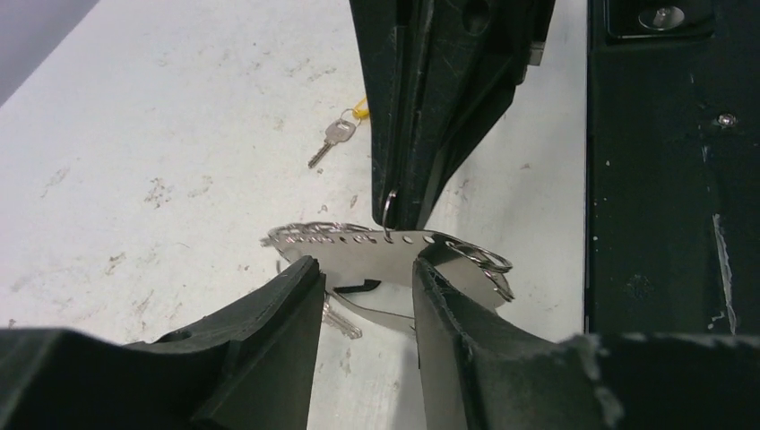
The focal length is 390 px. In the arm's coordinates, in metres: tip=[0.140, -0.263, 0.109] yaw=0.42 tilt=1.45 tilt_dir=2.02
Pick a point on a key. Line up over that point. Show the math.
Key: at (341, 129)
Spot straight below the gripper: (408, 335)
Gap right in the image ~ -0.052 m
Gap up in the image ~ 0.176 m
Image right, in the arm's axes = (cos(yaw), sin(yaw)) = (cos(0.42), sin(0.42)) = (0.913, 0.408)
Image up, in the arm's axes = (-sin(yaw), cos(yaw)) = (-0.408, 0.913)
Move = gap right * image right + gap up * image up = -0.052 * (0.913, 0.408) + 0.176 * (-0.408, 0.913) = (-0.119, 0.139) m
Goal = tip + move = (0.140, -0.263) + (-0.119, 0.139) = (0.021, -0.124) m
Length of the move = sqrt((-0.119)**2 + 0.139**2) = 0.183 m
Lined up before the move (within 0.02 m)? 0.183 >= 0.02, so no
